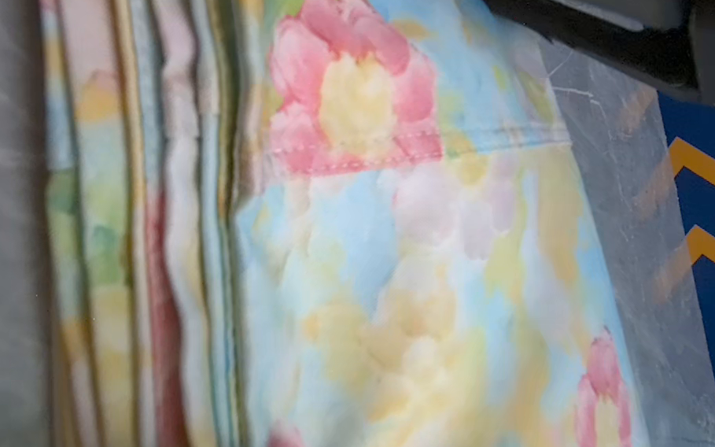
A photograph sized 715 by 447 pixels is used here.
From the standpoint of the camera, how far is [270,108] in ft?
0.323

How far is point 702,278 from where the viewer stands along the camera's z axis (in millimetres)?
574

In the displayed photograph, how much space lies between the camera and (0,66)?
0.072 m

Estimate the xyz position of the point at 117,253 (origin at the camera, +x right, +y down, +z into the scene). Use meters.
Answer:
(-0.038, 0.004, 0.080)

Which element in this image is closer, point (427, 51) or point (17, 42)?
point (17, 42)

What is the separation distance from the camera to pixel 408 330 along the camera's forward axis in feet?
0.416

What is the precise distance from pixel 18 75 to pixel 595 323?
195 mm

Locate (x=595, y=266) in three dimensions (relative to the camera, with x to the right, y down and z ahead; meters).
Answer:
(0.087, 0.014, 0.211)

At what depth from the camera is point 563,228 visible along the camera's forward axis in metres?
0.195

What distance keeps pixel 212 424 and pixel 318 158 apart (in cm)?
5.1

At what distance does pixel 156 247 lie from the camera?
0.274 ft

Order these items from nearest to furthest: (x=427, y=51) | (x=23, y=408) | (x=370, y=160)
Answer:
(x=23, y=408), (x=370, y=160), (x=427, y=51)

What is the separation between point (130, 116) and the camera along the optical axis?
0.081m

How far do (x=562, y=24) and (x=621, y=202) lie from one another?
0.211m

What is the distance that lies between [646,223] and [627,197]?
1.67 inches

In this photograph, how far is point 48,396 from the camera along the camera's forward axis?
74 mm

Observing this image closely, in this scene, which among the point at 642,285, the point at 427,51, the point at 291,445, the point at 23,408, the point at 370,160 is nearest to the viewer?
the point at 23,408

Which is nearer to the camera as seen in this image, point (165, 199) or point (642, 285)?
point (165, 199)

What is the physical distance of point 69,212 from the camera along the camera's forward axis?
76 mm

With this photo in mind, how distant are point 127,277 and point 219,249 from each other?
0.62 inches

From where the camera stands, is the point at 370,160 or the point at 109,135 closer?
the point at 109,135

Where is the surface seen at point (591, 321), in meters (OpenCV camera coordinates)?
(0.082, 0.032, 0.203)
